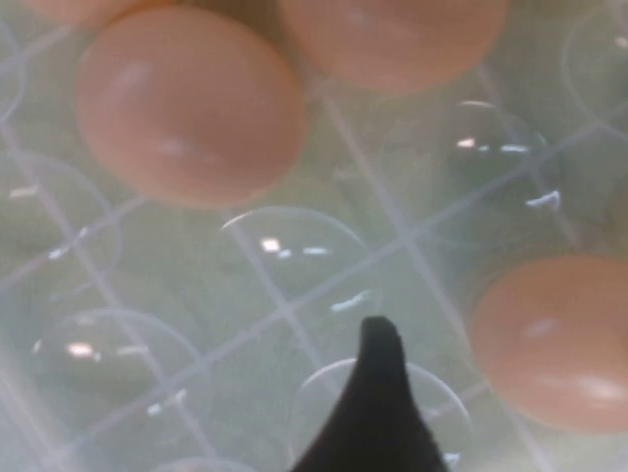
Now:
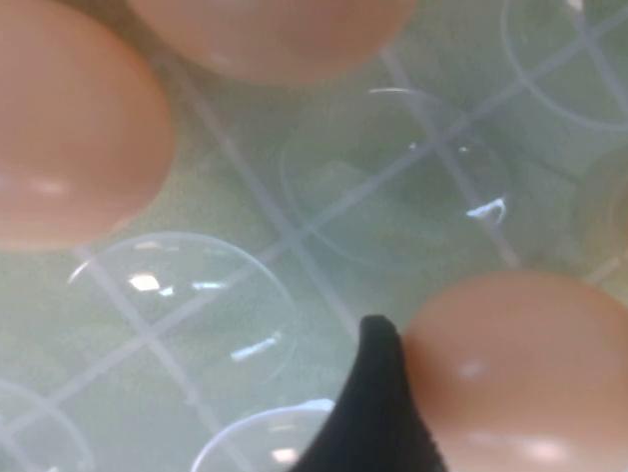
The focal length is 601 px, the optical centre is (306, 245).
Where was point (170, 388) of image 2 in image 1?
[282, 329]
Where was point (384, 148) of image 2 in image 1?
[465, 150]
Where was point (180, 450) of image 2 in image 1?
[285, 380]
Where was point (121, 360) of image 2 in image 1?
[247, 303]
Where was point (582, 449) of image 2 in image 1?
out of view
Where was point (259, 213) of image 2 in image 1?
[362, 195]
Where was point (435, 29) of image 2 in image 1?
[512, 60]
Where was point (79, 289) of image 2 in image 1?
[220, 245]
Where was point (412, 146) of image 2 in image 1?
[488, 149]
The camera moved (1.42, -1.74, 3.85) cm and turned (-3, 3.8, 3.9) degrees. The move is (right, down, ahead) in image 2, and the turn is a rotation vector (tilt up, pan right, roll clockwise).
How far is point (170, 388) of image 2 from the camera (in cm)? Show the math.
In image 1: (282, 329)
Lens distortion: small
Corrected for the turn = (282, 329) rotated by (3, -3.8, -3.9) degrees = (247, 300)
Parallax in y = 300 − 388 = -88 px
Pixels from centre = 300 − 245 = 55 px
Depth = (focal length × move down − pixels from centre × move ahead) / parallax = (601 × (-1.74) − 55 × 3.85) / (-88) = (-1045.74 − 211.75) / (-88) = -1257.49 / (-88) = 14.3 cm
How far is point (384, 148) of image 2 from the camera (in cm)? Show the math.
In image 1: (465, 150)
Lens distortion: small
Corrected for the turn = (465, 150) rotated by (3, -3.8, -3.9) degrees = (417, 110)
Parallax in y = 110 − 148 = -38 px
Pixels from centre = 110 − 245 = -135 px
Depth = (focal length × move down − pixels from centre × move ahead) / parallax = (601 × (-1.74) − (-135) × 3.85) / (-38) = (-1045.74 − (-519.75)) / (-38) = -525.99 / (-38) = 13.8 cm
